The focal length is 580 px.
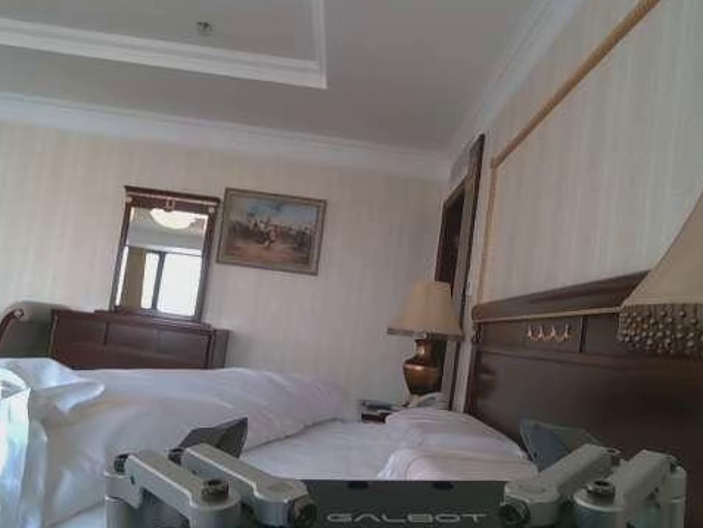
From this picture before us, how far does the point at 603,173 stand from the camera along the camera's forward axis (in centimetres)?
168.2

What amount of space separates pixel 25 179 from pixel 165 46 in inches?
68.51

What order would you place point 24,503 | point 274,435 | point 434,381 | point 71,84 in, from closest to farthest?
1. point 24,503
2. point 274,435
3. point 434,381
4. point 71,84

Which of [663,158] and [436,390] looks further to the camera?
[436,390]

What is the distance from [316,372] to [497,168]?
6.993ft

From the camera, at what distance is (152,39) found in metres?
3.551

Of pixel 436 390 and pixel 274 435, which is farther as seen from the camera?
pixel 436 390

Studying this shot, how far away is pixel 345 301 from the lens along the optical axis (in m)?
4.427

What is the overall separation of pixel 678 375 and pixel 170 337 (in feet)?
11.132

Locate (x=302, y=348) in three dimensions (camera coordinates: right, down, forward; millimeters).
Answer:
(-368, 649, 4378)

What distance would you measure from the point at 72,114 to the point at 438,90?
9.363 ft

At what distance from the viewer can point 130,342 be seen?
390.5 cm

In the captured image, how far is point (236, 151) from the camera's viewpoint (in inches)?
178.45

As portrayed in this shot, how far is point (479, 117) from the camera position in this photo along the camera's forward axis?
3.564 m

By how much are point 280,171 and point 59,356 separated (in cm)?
205.7

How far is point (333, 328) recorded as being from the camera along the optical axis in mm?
4402

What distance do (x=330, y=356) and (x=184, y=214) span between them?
1545 millimetres

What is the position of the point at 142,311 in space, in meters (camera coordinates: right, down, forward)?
(-1.574, 0.365, 4.348)

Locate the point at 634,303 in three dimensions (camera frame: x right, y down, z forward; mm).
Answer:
(291, 40, 586)

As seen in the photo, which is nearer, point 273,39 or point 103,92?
point 273,39

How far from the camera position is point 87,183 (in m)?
4.466

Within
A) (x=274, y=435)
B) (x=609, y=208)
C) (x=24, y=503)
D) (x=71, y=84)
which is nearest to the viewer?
(x=24, y=503)

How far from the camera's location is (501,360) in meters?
2.273
